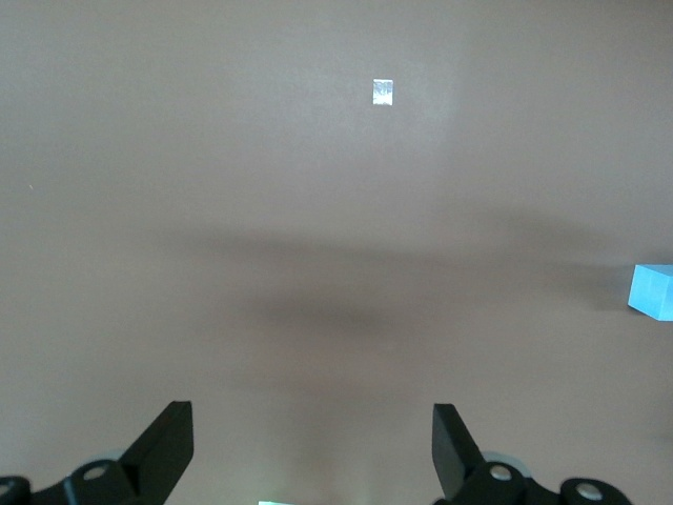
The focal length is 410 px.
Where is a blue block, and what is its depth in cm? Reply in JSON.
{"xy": [652, 291], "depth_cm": 53.7}
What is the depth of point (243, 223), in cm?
54.6
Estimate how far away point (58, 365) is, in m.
0.601
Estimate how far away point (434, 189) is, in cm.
53.6
